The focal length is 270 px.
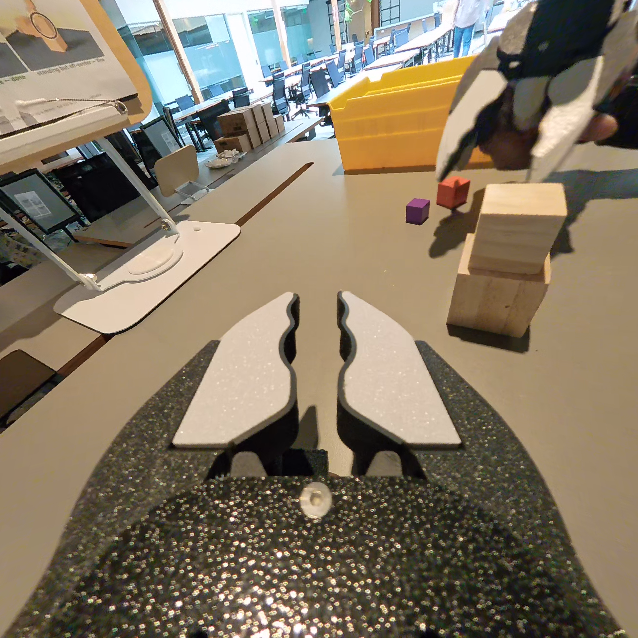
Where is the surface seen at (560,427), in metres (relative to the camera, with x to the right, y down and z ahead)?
(0.136, 0.061, 0.151)

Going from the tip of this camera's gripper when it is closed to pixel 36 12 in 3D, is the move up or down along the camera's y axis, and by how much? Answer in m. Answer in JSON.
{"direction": "up", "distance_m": 0.303}

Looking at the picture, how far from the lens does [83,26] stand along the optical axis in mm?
303

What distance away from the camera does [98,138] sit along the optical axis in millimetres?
322

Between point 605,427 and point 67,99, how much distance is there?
1.787 ft

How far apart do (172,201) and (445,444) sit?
7.332ft

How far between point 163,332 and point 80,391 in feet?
0.267

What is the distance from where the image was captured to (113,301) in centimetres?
32.4

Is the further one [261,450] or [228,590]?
[261,450]

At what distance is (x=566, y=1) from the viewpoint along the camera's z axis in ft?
0.633

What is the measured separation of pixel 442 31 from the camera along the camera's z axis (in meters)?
4.544

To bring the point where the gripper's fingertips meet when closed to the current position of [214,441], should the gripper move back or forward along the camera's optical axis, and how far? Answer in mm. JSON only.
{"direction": "back", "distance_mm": 80}

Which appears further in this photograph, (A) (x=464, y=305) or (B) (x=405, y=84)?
(B) (x=405, y=84)

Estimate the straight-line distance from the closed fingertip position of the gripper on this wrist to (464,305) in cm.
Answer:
11.6

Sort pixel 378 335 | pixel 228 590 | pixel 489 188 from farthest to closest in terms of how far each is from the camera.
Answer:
pixel 489 188, pixel 378 335, pixel 228 590

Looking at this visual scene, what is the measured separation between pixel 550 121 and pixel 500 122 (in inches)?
2.99

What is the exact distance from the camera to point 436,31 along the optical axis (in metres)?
4.697

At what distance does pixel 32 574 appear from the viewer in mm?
149

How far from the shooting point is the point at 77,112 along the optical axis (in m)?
0.303

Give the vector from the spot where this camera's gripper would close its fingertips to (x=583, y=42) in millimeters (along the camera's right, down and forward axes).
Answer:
(184, -183, 42)

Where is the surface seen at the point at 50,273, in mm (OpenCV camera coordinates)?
(-1531, -257, 1526)

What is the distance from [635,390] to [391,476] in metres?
0.195

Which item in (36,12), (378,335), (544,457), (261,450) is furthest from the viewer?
(36,12)

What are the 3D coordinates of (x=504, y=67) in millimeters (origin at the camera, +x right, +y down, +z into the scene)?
(152, -205, 219)

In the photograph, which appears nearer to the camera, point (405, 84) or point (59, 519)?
point (59, 519)

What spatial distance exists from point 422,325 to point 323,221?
8.75 inches

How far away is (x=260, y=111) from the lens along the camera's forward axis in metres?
2.420
